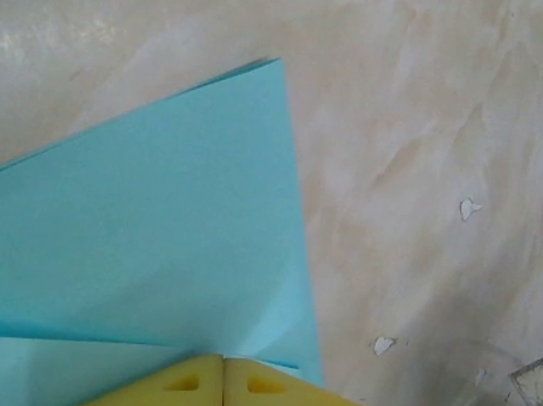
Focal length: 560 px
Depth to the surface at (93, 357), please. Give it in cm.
7.5
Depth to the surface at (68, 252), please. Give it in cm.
7.0
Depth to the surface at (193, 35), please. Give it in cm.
7.9
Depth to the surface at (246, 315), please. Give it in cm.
9.9
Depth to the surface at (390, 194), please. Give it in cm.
13.2
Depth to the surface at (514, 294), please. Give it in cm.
22.1
